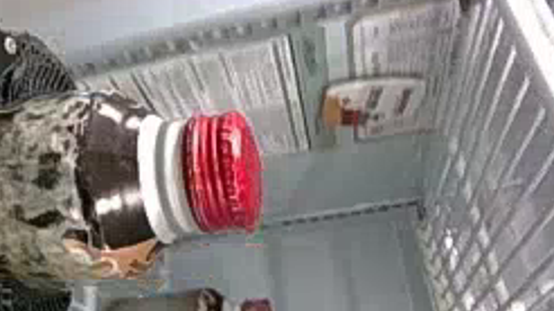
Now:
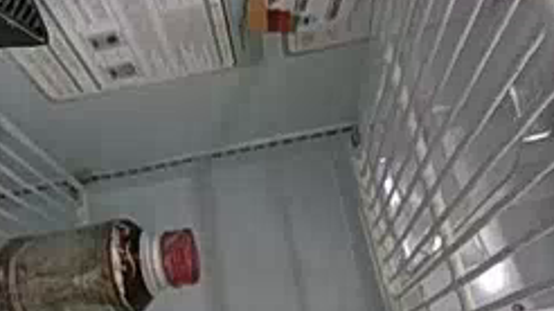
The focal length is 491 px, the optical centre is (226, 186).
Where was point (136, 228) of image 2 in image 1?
[219, 296]
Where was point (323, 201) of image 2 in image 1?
[388, 270]
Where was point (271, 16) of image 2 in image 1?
[344, 113]
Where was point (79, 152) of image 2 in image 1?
hidden
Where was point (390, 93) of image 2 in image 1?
[454, 181]
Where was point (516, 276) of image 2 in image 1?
out of view
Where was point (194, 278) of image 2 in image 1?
out of view
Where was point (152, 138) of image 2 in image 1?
hidden
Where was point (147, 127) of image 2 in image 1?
hidden
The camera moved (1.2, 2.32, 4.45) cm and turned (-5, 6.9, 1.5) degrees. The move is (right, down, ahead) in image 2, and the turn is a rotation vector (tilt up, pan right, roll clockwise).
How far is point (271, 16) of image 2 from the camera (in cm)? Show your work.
Same point in image 1: (344, 113)
Lens distortion: small
Corrected for the turn = (344, 113) rotated by (5, -6.9, -1.5) degrees = (282, 68)
Shift in y = 68 - 16 = 52 px
Pixels from centre = 68 - 186 = -118 px
Depth = (focal length * move down - pixels from centre * move ahead) / shift = (491 * 2.32 - (-118) * 4.45) / 52 = (1139.12 - (-525.1)) / 52 = 1664.22 / 52 = 32.0 cm
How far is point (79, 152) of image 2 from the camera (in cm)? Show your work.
Same point in image 1: hidden, so can't triangulate
Depth by eye: about 44.1 cm
